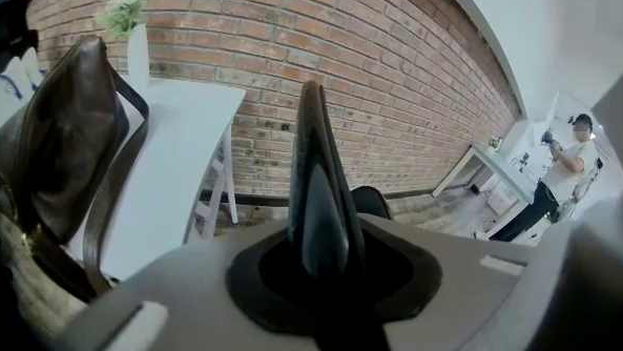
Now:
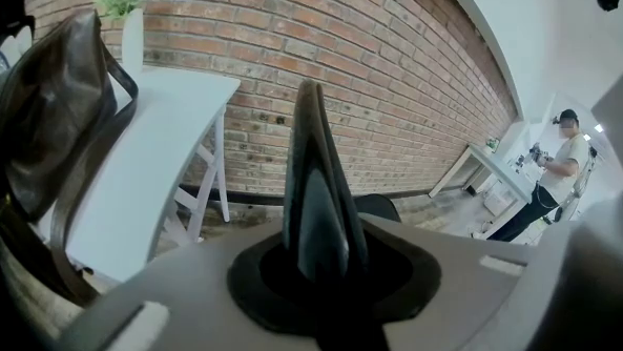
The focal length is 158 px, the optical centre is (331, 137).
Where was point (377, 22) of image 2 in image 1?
[378, 29]
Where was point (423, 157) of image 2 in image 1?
[426, 157]
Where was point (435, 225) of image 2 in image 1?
[438, 224]
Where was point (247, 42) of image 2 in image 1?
[251, 53]
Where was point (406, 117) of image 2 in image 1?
[407, 120]
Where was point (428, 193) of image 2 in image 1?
[431, 193]
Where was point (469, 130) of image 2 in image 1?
[471, 131]
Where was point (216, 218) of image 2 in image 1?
[225, 219]
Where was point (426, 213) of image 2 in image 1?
[428, 213]
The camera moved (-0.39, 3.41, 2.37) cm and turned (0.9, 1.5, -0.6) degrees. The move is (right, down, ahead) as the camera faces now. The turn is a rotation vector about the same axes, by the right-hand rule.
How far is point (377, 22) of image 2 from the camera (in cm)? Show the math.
Match in image 1: (378, 29)
Lens distortion: too large to triangulate
Depth by eye ≈ 52.0 cm
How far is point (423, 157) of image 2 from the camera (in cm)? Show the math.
Match in image 1: (426, 157)
Lens distortion: too large to triangulate
Depth by eye ≈ 114.2 cm
